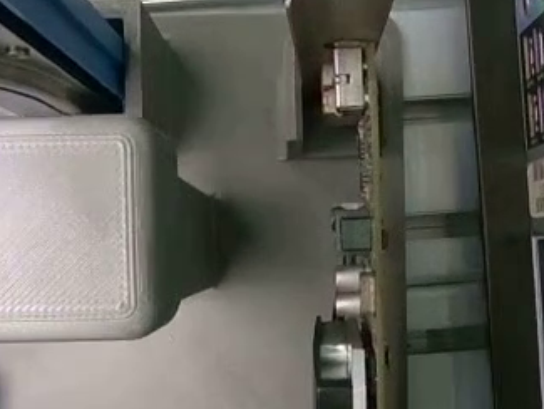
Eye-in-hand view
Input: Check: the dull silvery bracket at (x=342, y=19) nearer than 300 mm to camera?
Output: yes
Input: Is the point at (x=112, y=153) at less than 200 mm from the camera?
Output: yes
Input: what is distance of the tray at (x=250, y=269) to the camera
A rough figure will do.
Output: About 224 mm.
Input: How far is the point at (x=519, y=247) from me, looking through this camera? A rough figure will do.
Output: Roughly 206 mm from the viewpoint.
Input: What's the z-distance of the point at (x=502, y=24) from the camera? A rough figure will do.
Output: The depth is 210 mm.
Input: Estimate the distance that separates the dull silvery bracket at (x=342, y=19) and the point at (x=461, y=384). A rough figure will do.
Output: I get 146 mm.
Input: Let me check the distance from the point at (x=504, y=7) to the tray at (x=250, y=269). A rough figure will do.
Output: Looks like 118 mm.
